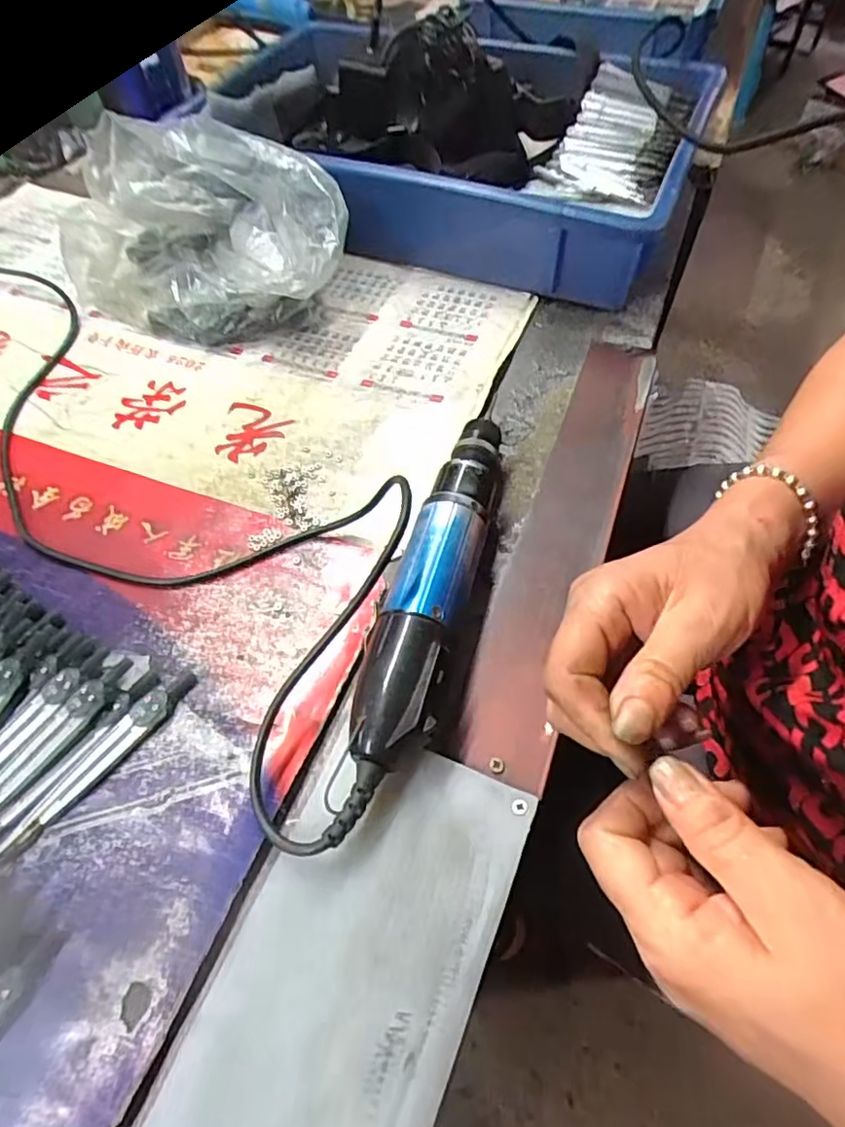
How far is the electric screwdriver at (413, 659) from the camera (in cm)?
30.8
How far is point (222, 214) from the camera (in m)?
0.415
